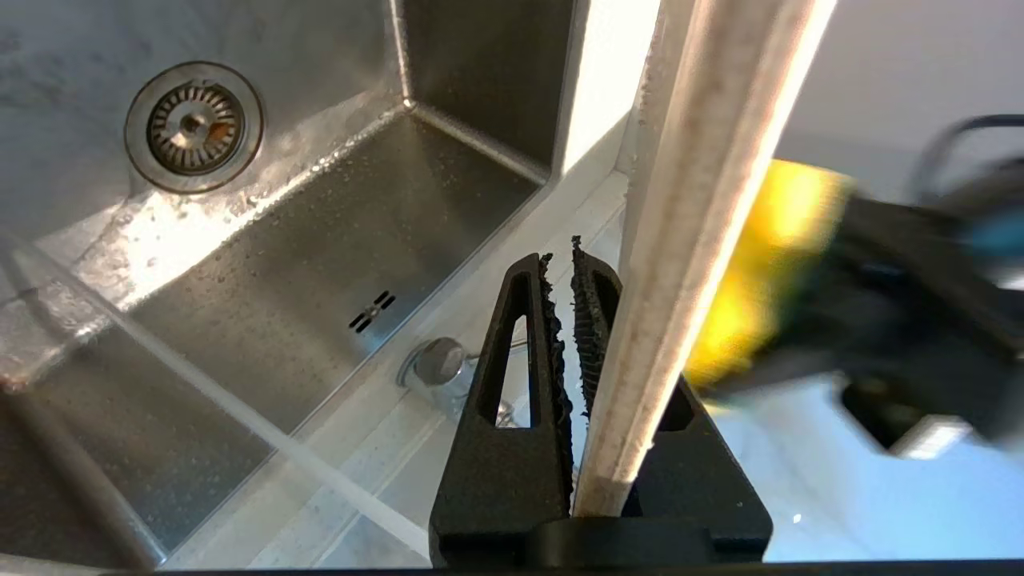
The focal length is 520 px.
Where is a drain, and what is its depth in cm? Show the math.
Pixel: (194, 125)
Endpoints: (130, 156), (258, 99)
Apparent size = √((258 − 130)² + (156 − 99)²) = 140 px
Physical size ≈ 11.4 cm
Depth = focal length × physical size / apparent size = 520 × 11.4 / 140 = 42.3 cm
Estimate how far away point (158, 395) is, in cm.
42.7
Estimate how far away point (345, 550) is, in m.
0.471
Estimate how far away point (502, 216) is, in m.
0.562
